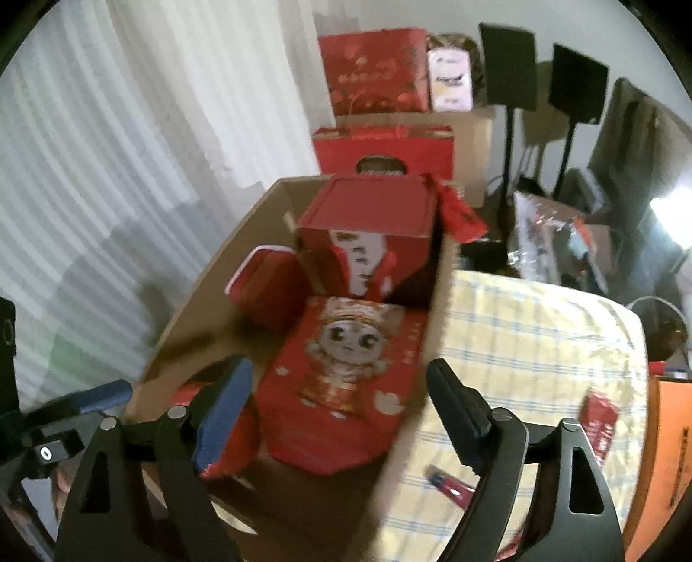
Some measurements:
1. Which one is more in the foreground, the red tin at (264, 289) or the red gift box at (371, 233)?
Looking at the red tin at (264, 289) and the red gift box at (371, 233), the camera sits closer to the red gift box.
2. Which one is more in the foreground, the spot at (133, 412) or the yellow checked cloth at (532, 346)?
Looking at the spot at (133, 412) and the yellow checked cloth at (532, 346), the camera sits closer to the spot at (133, 412).
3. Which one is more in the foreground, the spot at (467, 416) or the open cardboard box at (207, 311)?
Looking at the spot at (467, 416) and the open cardboard box at (207, 311), the camera sits closer to the spot at (467, 416).
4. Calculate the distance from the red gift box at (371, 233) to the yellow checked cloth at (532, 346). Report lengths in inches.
Going straight from the red gift box at (371, 233) to the yellow checked cloth at (532, 346) covers 8.8 in.
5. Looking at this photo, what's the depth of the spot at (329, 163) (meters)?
The spot at (329, 163) appears at a camera distance of 0.573 m.
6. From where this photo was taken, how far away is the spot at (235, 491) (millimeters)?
The z-distance from the camera to the spot at (235, 491) is 207 mm.
